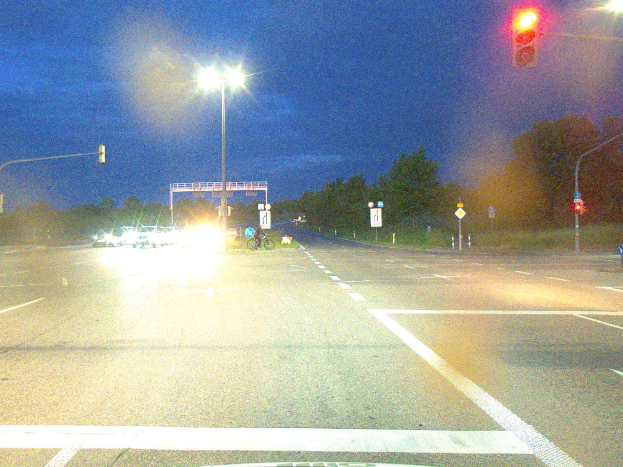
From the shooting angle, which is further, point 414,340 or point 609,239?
point 609,239

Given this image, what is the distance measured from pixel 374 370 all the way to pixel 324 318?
4201 millimetres

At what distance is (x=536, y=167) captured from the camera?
56.1 meters

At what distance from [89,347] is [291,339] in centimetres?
275

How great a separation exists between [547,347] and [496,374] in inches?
78.4

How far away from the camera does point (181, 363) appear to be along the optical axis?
7.15m

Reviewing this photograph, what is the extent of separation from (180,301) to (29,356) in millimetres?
5926

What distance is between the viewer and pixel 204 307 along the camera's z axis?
12455 millimetres

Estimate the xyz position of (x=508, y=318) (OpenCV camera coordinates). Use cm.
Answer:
(348, 143, 1126)

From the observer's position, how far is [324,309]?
40.0ft

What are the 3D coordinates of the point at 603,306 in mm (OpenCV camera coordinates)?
(5982, 1437, 13094)

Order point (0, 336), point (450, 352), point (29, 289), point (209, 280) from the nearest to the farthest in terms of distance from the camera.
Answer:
point (450, 352) → point (0, 336) → point (29, 289) → point (209, 280)

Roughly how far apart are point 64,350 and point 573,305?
1015cm

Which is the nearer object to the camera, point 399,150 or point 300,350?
point 300,350

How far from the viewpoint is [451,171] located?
146 ft

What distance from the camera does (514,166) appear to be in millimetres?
58560

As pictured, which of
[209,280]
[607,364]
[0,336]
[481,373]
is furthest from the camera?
[209,280]

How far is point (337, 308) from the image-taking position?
12471 mm

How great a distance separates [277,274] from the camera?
21.9 meters

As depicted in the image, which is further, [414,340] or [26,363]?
[414,340]

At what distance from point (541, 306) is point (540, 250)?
99.4ft

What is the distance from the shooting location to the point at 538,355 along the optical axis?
26.0 feet

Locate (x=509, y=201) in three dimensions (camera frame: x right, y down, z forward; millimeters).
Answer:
(17967, -2795, 57571)
